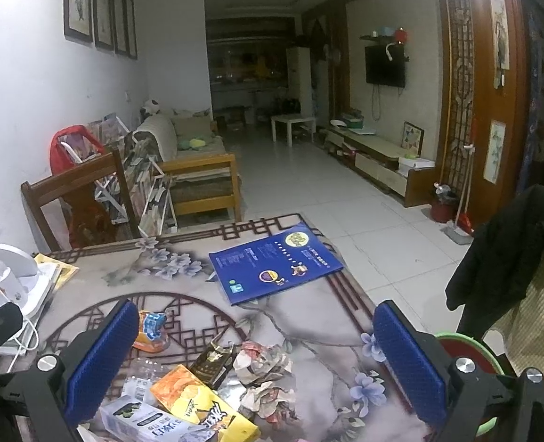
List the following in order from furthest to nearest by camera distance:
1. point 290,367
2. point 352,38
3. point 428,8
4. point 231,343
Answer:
point 352,38, point 428,8, point 231,343, point 290,367

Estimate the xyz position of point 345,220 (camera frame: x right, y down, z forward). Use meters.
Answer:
(0.614, -0.006, 2.371)

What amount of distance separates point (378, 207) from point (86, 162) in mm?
2346

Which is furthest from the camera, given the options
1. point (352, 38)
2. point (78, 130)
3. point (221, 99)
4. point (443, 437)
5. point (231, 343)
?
point (221, 99)

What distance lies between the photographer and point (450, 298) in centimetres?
89.3

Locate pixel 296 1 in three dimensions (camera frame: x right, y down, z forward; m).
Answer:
(0.471, -3.634, 3.779)

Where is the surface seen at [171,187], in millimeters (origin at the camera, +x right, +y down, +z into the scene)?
(-771, -262, 2135)

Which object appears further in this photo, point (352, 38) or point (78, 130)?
point (352, 38)

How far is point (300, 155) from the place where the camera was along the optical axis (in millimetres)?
4060

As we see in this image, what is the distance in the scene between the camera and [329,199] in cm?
273.3

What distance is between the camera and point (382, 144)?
119.91 inches

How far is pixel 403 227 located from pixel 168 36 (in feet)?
10.792

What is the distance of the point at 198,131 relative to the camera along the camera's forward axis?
338.4 cm

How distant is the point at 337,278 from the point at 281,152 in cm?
378.8

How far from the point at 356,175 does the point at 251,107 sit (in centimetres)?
322.6

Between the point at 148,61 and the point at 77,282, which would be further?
the point at 148,61

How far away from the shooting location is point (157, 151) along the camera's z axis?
1986 mm

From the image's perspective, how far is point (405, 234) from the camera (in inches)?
83.55

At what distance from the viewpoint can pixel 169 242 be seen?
74.8 cm

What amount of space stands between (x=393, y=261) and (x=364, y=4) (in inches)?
127.56

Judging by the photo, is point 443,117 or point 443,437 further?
point 443,117

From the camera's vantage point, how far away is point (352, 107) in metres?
3.858

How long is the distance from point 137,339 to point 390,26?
358.1 centimetres
